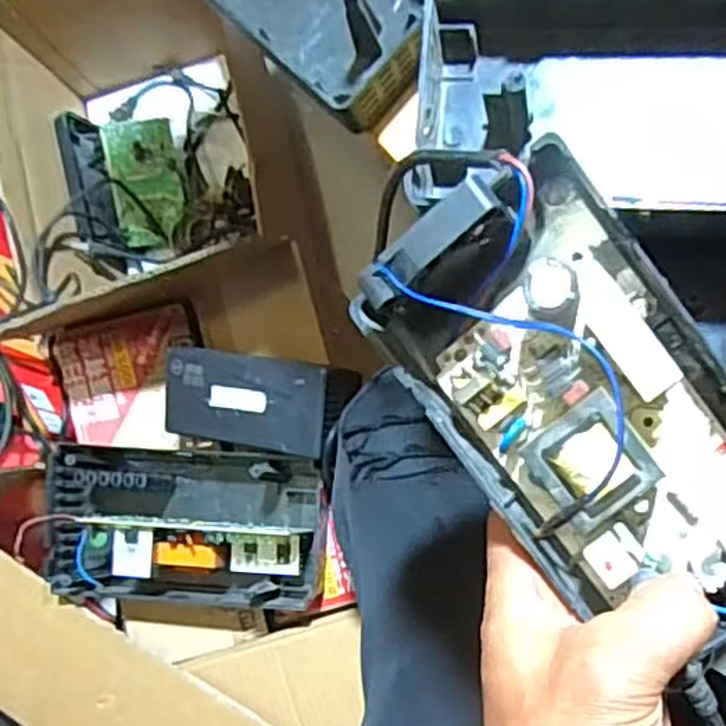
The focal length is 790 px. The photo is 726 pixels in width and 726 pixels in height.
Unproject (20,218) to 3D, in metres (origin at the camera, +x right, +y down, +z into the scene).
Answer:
(-0.343, -0.132, 0.934)

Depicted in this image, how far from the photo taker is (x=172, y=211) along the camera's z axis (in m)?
1.033

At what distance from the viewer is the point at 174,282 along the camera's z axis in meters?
0.763

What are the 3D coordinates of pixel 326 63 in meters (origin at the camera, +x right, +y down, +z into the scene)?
(-0.012, -0.136, 0.426)

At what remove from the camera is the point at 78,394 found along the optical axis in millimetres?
750

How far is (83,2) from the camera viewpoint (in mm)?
1024

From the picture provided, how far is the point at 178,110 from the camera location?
3.480ft

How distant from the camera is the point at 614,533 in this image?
25.9cm

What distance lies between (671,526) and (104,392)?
590 millimetres

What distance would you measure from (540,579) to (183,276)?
1.823 ft

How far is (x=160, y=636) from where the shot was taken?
0.686m

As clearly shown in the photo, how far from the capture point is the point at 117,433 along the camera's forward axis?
2.419 feet

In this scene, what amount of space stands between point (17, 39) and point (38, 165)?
0.139 metres

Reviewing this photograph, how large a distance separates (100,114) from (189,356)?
54.5cm

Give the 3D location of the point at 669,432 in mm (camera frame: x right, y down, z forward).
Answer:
(108, 25, 267)

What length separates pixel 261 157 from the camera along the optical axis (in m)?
0.843

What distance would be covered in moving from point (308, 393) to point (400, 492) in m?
0.172
